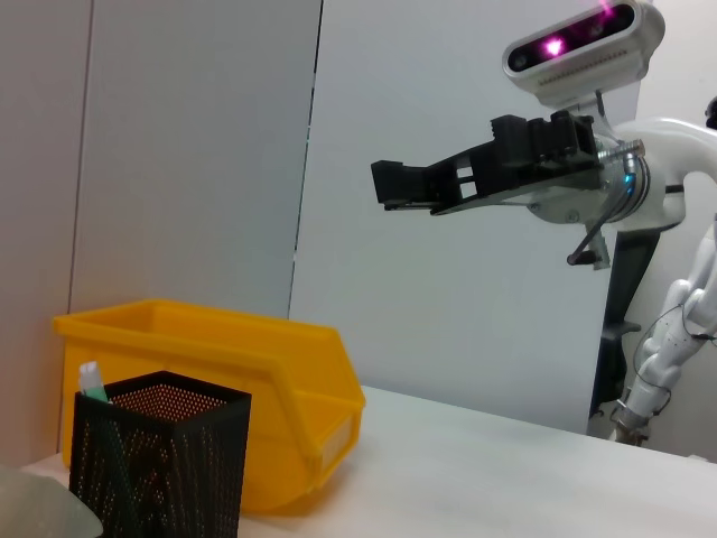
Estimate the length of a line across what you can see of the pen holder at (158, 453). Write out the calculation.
Physical size ~ 9.6 cm
Edges: (72, 449), (243, 462)
Size in pixels = sqrt((243 - 72)**2 + (462 - 449)**2) = 171 px
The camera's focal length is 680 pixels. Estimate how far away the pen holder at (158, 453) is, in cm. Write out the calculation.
Distance from the camera = focal length * physical size / size in pixels = 680 * 9.6 / 171 = 38.2 cm
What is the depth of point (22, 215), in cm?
49.9
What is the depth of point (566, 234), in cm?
83.2
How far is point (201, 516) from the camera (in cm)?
38.9
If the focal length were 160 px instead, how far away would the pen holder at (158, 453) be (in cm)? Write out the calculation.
Distance from the camera = focal length * physical size / size in pixels = 160 * 9.6 / 171 = 9.0 cm
